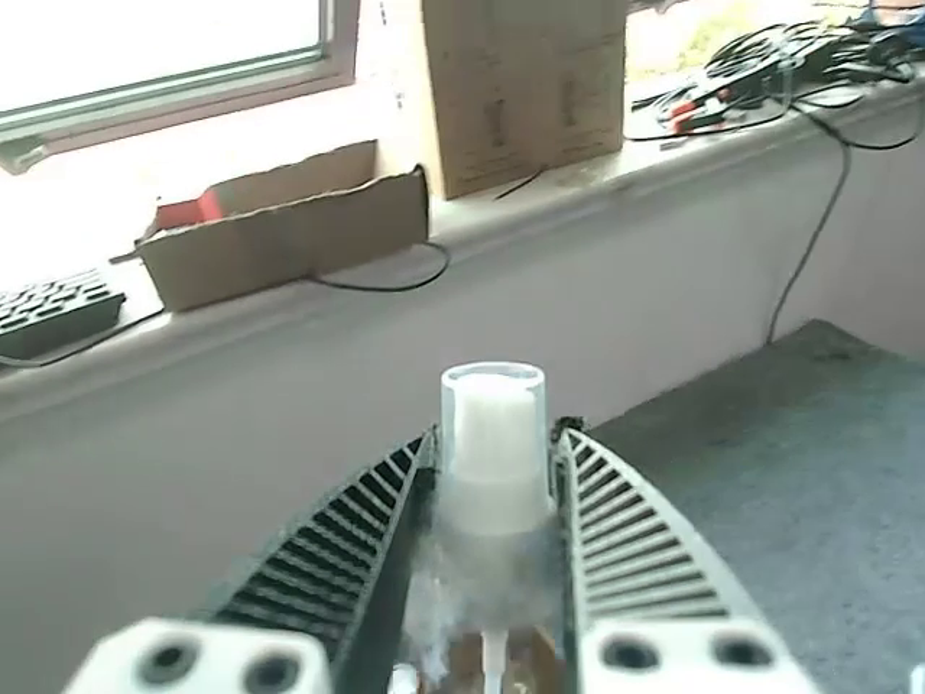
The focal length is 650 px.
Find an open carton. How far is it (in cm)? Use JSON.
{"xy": [291, 239], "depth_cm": 42.1}
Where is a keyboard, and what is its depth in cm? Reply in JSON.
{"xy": [51, 307], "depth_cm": 42.8}
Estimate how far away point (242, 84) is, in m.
0.798
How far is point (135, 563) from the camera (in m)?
0.497
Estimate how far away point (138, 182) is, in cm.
80.9
